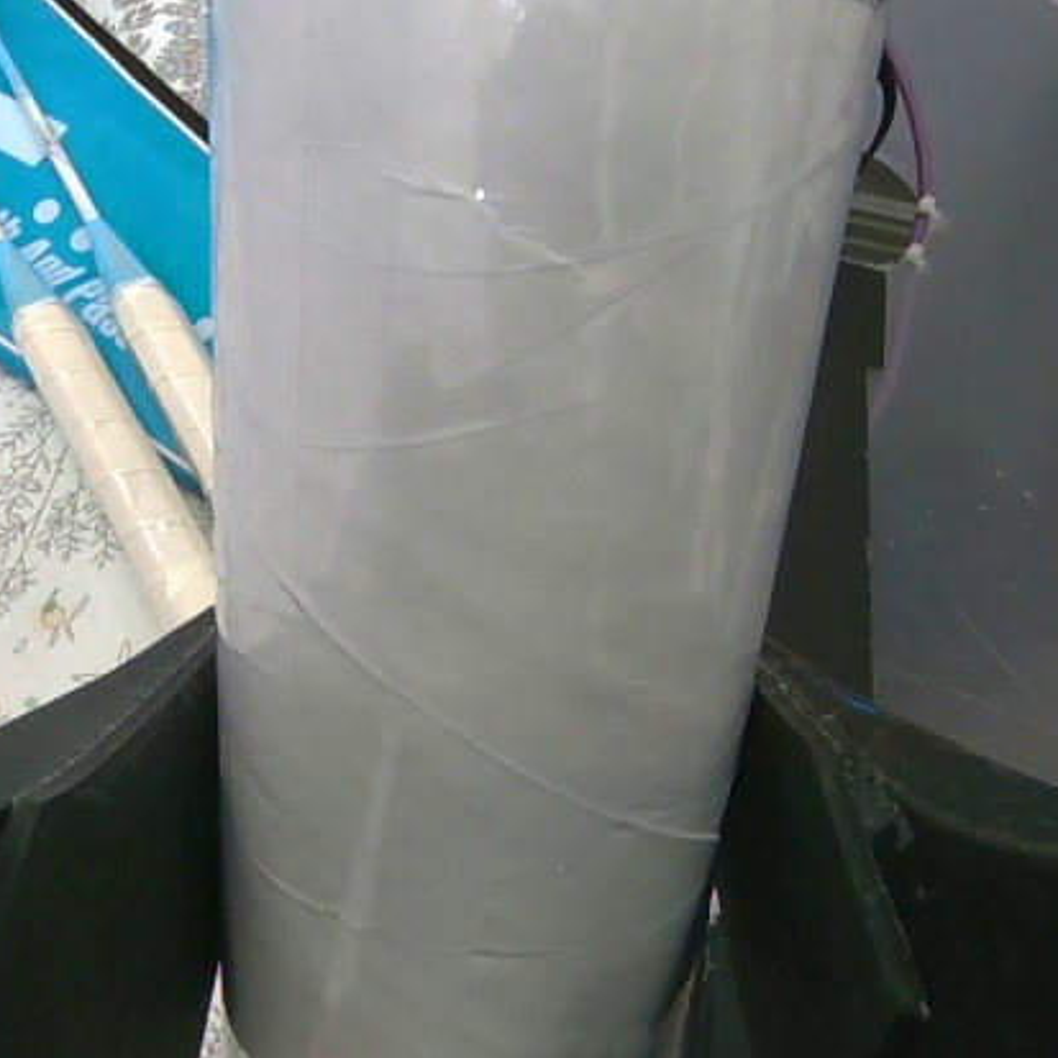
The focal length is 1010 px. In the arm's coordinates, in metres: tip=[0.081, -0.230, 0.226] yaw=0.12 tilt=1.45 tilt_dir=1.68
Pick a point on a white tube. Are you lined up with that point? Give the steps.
White tube: pixel (541, 116)
Going straight down, the gripper lands at: (475, 620)
Offset right in the picture ~ -0.005 m (measured parallel to the ground, though from here the point appears right of the landing spot)
Offset up in the picture ~ -0.005 m (measured parallel to the ground, though from here the point appears above the landing spot)
Picture right, in the arm's axes = (cos(yaw), sin(yaw)) = (cos(0.12), sin(0.12)) = (0.993, 0.120)
Picture up, in the arm's axes = (-sin(yaw), cos(yaw)) = (-0.120, 0.993)
Move = offset right * picture right + offset up * picture up = -0.005 * (0.993, 0.120) + (-0.005) * (-0.120, 0.993) = (-0.004, -0.006) m
New position = tip + move = (0.081, -0.230) + (-0.004, -0.006) = (0.077, -0.236) m
Length of the move = sqrt((-0.004)**2 + (-0.006)**2) = 0.007 m
Lined up (within 0.02 m)? 0.007 < 0.02, so yes
